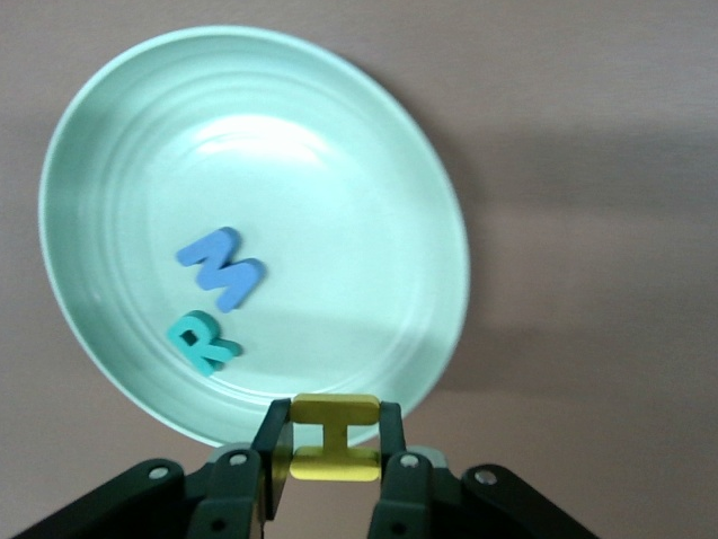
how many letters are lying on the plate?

two

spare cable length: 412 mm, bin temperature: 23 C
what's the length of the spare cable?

412 mm

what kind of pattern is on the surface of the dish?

concentric circular ridges

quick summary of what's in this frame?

A black gripper holds a yellow letter-shaped piece by the edge of a mint green plate with a blue and a teal letter on it, all on a plain brownish surface.

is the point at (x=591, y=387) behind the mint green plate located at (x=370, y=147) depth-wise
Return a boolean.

true

